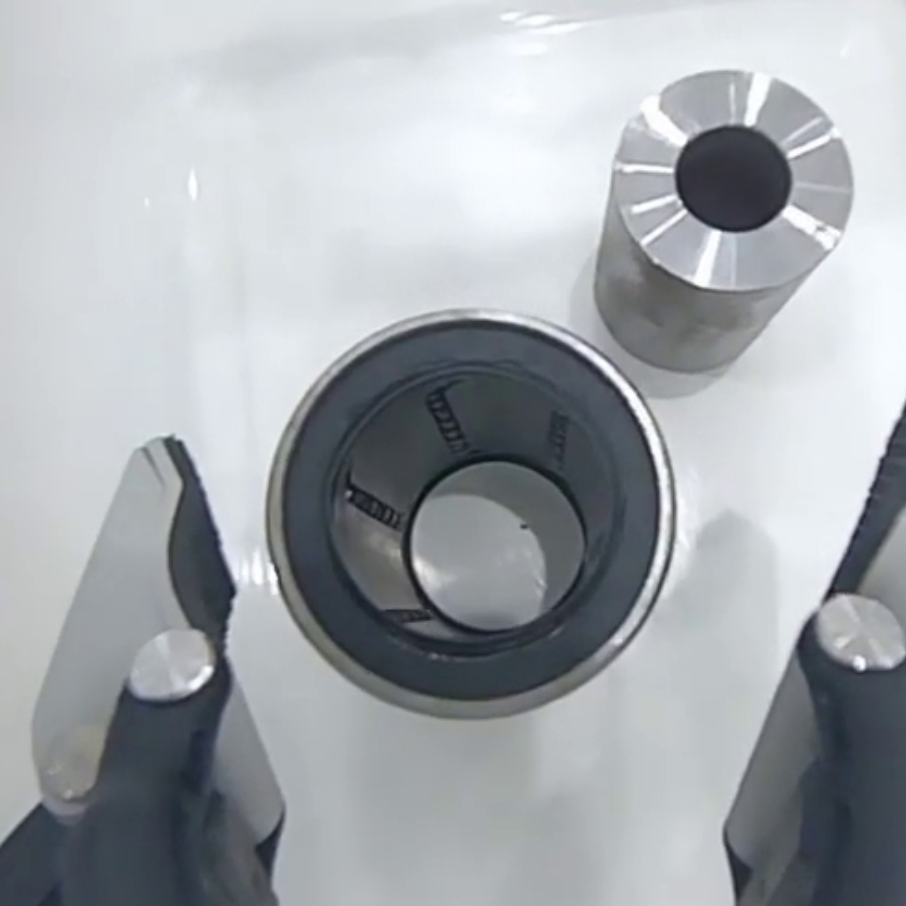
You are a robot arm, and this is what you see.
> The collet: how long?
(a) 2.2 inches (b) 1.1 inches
a
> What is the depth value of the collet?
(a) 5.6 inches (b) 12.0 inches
a
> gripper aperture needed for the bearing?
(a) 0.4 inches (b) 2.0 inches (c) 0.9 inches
b
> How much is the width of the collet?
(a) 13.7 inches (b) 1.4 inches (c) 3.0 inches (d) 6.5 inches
b
